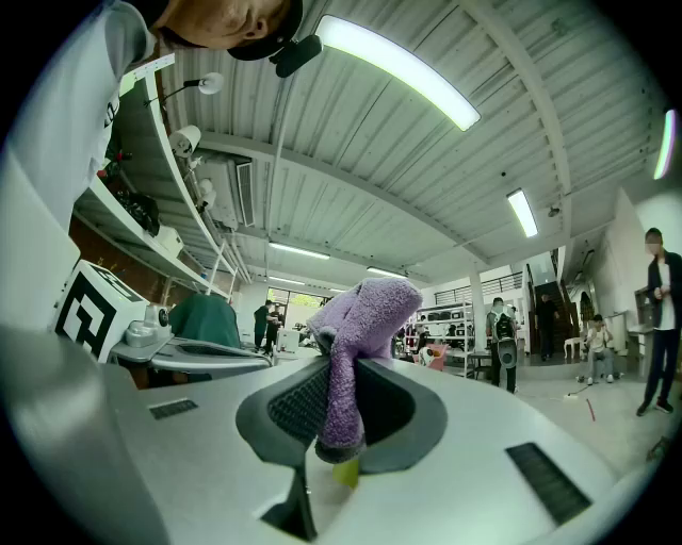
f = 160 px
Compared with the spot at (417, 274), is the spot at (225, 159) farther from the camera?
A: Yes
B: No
B
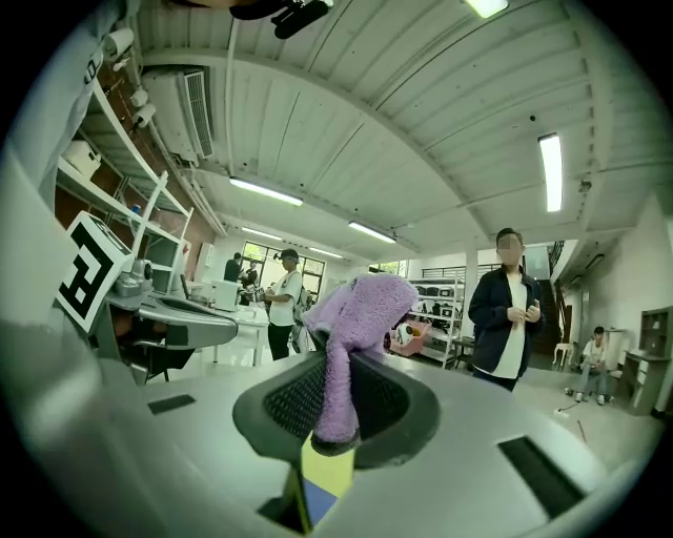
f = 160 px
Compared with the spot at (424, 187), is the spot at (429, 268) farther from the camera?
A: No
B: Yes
B
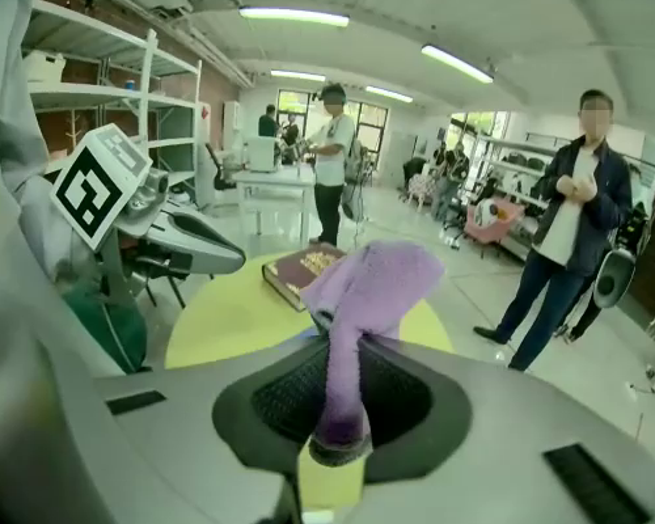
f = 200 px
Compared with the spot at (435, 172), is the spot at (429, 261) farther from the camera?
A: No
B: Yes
A
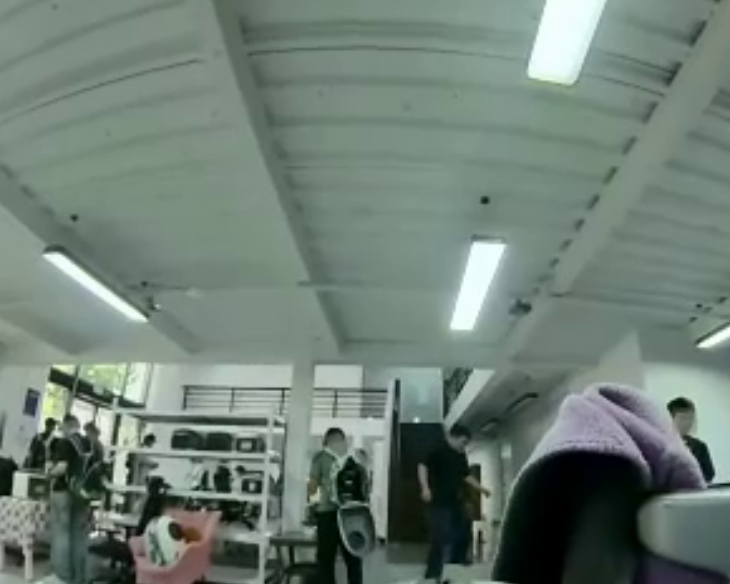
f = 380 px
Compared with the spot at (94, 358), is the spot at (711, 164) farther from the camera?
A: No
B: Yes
A
